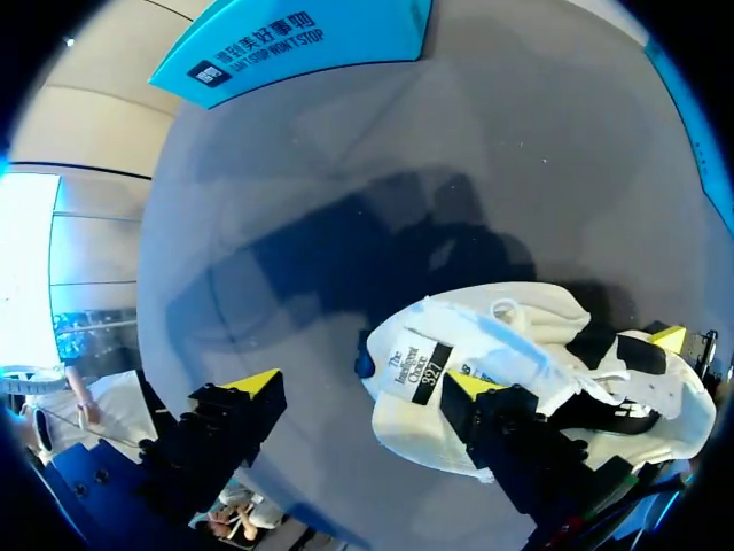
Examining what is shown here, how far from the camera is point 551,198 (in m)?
0.132

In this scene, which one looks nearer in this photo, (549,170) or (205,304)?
(549,170)

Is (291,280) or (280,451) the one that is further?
(280,451)

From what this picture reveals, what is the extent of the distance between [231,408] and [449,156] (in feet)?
0.649

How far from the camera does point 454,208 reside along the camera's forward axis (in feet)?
0.524

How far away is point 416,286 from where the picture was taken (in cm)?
17.2

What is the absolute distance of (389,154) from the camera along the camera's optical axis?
0.573ft

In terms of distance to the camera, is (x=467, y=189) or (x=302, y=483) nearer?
(x=467, y=189)

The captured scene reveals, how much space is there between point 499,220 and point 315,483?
34.0cm

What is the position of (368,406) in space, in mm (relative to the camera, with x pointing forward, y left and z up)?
(189, -3, -108)

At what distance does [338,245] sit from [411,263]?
0.060 meters

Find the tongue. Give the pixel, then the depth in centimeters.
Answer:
[419,369], 11.4 centimeters

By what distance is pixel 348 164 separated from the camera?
18.8cm

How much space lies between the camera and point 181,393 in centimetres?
32.7

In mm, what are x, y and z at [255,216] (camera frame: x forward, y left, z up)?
(227, 113, 67)

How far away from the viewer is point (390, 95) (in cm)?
17.1

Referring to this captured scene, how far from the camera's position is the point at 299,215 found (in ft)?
0.675

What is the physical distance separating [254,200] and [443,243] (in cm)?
19.2
